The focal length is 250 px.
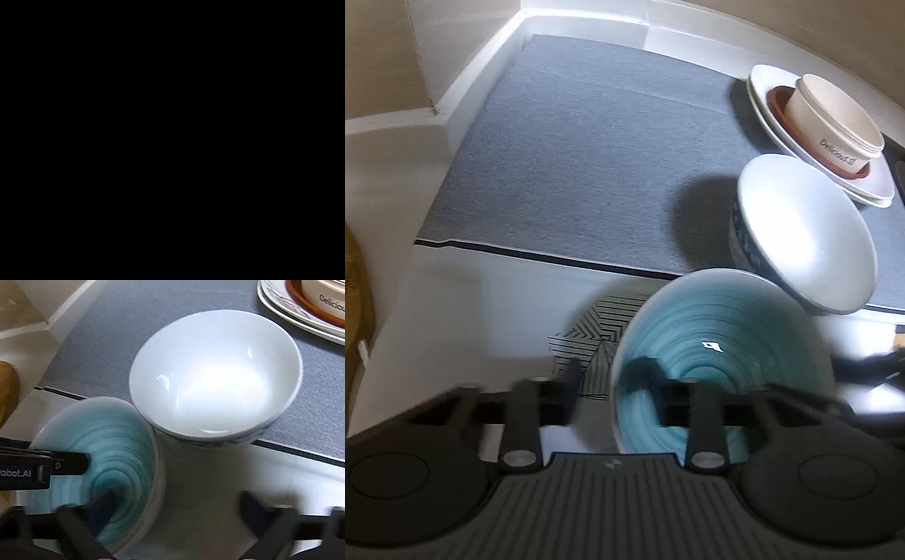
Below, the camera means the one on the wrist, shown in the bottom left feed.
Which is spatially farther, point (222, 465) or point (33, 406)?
point (33, 406)

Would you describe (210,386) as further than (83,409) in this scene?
Yes

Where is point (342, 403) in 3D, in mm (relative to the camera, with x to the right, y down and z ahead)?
(143, -16, 171)

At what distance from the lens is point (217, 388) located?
20.0 cm

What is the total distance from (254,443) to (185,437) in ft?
0.241

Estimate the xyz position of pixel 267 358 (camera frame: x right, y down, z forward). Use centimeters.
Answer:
(7.0, -4.7, 17.0)

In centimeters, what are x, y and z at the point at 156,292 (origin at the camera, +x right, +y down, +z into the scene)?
(-2.4, -18.8, 32.6)

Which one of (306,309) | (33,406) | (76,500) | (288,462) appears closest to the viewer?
(288,462)

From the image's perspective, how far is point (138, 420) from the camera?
0.164m

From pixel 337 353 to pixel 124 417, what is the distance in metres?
0.206

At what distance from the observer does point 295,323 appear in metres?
0.200

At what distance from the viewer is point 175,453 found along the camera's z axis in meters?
0.192

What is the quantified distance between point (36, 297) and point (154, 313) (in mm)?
167

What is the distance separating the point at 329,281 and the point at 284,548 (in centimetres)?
22.9

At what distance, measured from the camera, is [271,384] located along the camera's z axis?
0.171 meters

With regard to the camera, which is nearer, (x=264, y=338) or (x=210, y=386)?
(x=264, y=338)

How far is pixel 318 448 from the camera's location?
0.161 meters

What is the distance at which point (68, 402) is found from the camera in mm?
262

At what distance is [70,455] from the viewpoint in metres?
0.167

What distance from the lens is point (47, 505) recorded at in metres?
0.163

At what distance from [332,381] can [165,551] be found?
0.647 ft

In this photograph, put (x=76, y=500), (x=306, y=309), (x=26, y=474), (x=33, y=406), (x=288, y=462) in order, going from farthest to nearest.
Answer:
(x=33, y=406)
(x=306, y=309)
(x=76, y=500)
(x=288, y=462)
(x=26, y=474)

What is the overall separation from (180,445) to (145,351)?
0.078 m
